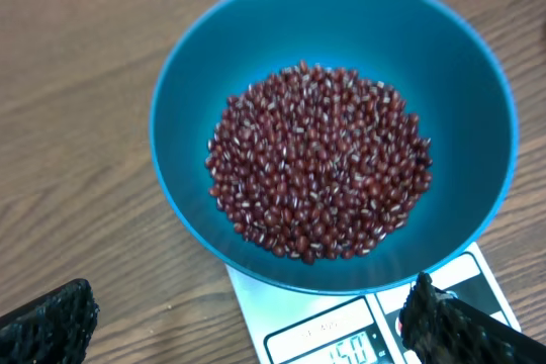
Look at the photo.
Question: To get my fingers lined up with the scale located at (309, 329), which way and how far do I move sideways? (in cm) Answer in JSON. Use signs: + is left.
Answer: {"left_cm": -3.3}

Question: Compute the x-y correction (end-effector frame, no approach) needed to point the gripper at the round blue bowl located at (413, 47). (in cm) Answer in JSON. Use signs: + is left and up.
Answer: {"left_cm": -9.1, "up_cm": 6.0}

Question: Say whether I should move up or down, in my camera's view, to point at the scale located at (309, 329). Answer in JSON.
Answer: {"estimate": "down"}

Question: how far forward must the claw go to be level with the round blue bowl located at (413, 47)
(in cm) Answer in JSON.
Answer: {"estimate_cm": 13.3}

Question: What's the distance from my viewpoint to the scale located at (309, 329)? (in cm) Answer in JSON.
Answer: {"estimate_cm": 19.9}

